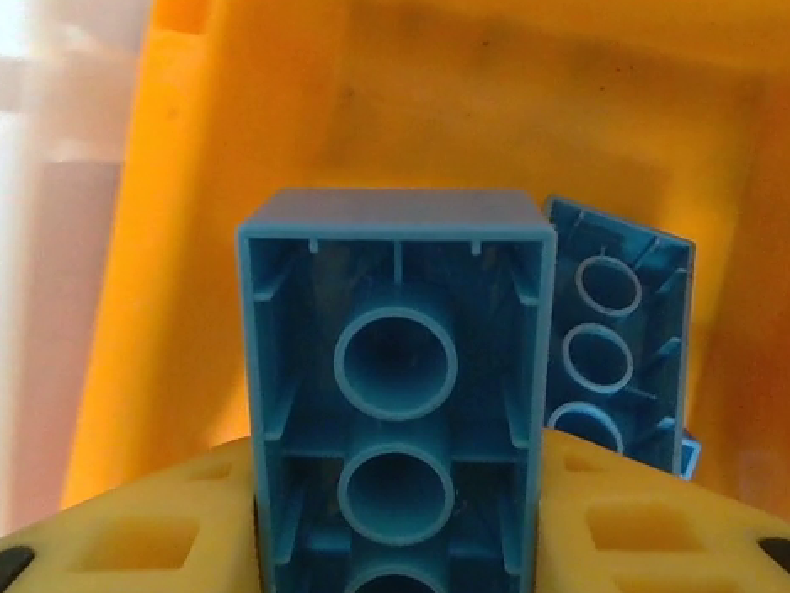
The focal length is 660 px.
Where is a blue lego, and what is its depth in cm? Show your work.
Position in the image: (400, 305)
Endpoints: (253, 406), (543, 406)
Apparent size = 543 - 253 = 290 px
True size: about 3.0 cm
Depth = focal length * true size / apparent size = 660 * 3.0 / 290 = 6.8 cm
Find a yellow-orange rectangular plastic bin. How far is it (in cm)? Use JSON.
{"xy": [639, 16], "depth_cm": 12.3}
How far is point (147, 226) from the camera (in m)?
0.080
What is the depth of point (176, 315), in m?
0.084
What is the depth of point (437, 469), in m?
0.070
